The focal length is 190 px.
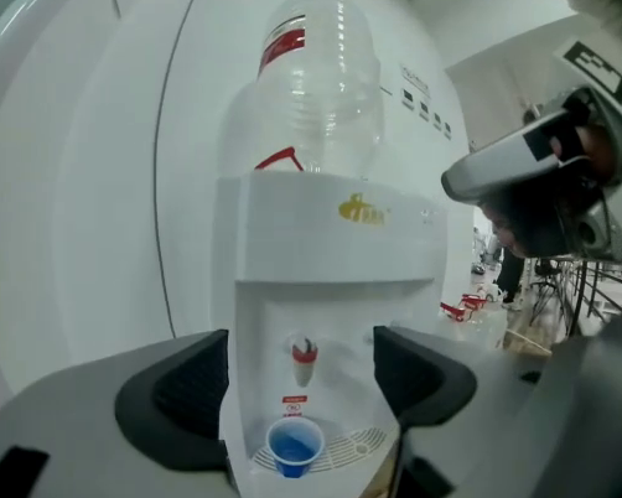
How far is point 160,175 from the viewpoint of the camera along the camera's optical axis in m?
0.310

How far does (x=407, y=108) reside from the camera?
682 mm

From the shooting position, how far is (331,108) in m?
0.253

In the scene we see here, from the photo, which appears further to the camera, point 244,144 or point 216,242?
point 244,144

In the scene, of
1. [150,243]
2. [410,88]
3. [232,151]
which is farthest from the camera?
[410,88]

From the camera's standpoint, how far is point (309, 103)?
240mm

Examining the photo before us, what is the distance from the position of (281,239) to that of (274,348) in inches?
5.41

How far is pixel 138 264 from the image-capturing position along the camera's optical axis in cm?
30.1

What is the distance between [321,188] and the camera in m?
0.173

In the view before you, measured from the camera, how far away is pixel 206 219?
0.367 m

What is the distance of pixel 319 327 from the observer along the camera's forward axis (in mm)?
224

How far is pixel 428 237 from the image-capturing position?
0.217m

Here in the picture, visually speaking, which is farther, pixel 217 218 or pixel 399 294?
pixel 399 294

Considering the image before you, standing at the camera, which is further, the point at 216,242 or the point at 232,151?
the point at 232,151

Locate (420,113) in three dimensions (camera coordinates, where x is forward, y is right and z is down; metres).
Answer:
(0.734, 0.557, -0.663)

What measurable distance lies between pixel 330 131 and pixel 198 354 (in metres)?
0.320

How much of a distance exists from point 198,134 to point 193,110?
66 millimetres

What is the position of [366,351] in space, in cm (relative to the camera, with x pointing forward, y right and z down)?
(24.9, 8.1, 14.7)

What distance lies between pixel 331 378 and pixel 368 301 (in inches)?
4.83

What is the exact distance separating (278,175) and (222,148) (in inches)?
12.50

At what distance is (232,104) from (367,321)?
54.3 cm

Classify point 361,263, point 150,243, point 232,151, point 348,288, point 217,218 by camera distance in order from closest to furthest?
point 217,218
point 361,263
point 348,288
point 150,243
point 232,151

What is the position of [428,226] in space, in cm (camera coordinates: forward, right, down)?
(21.6, 14.7, -2.8)
